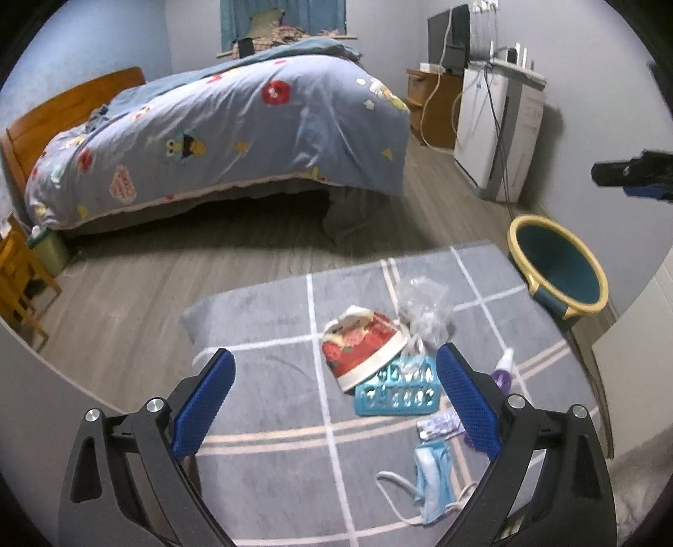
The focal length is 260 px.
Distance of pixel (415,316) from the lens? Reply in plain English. It's 30.4 centimetres away.
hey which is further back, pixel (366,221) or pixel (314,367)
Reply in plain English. Pixel (366,221) lies farther out.
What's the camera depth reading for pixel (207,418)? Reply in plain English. 7.5 centimetres or so.
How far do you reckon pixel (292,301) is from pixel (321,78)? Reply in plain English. About 56.6 centimetres, straight-line.
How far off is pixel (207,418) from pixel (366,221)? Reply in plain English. Looks like 80.4 centimetres.
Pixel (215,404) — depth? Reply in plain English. I'd say 8.3 centimetres.
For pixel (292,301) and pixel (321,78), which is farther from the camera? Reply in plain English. Pixel (321,78) is the farther one.
